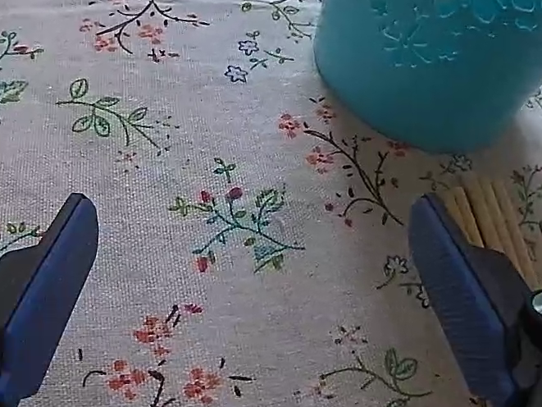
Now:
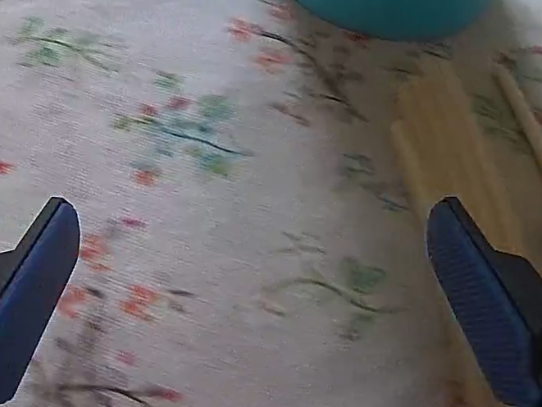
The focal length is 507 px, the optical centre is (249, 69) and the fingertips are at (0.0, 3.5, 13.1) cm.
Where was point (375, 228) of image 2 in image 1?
[410, 322]
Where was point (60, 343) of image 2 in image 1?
out of view
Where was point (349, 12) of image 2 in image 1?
[392, 122]
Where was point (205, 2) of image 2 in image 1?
[253, 90]
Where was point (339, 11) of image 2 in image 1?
[384, 119]
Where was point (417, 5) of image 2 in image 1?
[455, 123]
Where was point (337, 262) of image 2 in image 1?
[378, 352]
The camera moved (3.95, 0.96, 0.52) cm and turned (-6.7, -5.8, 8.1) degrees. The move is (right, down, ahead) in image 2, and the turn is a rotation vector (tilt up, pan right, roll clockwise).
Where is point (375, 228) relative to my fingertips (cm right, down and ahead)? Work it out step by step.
Match in image 1: (410, 322)
Lens distortion: too large to triangulate
Estimated depth ≈ 13.8 cm
Right of the camera ≈ 3.7 cm
Down from the camera ≈ 4.6 cm
From the fingertips = (right, down, depth) - fingertips = (3.7, 4.6, 13.8) - (0.0, 3.5, 13.1) = (3.7, 1.1, 0.7) cm
Would closing now pinch that exact spot? maybe
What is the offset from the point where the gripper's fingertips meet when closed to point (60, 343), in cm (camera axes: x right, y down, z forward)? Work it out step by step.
Match in image 1: out of view, so can't triangulate
Estimated depth ≈ 11.3 cm
Right of the camera ≈ -5.0 cm
Down from the camera ≈ 7.2 cm
From the fingertips = (right, down, depth) - fingertips = (-5.0, 7.2, 11.3) - (0.0, 3.5, 13.1) = (-5.0, 3.7, -1.8) cm
Would closing now pinch that exact spot? no
